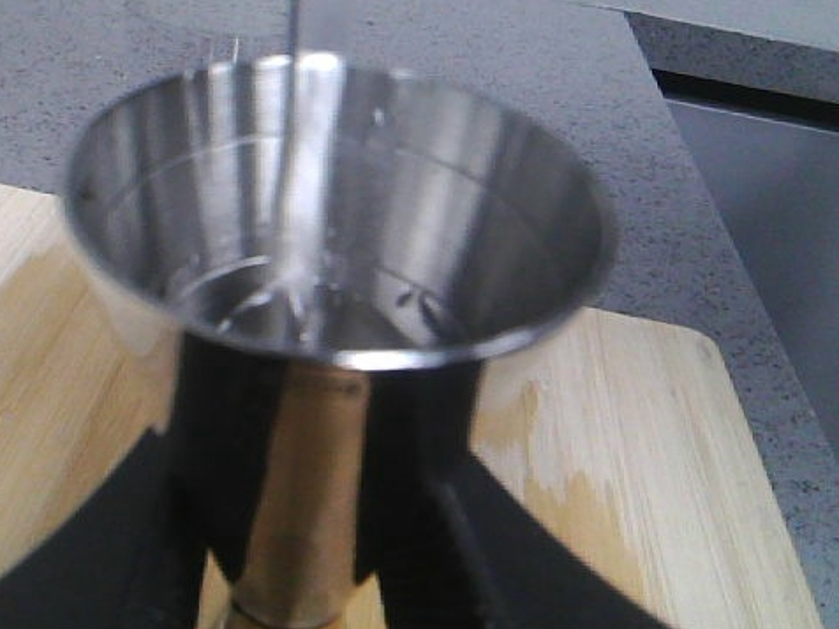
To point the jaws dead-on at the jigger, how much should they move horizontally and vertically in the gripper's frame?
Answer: 0.002 m to the right and 0.033 m up
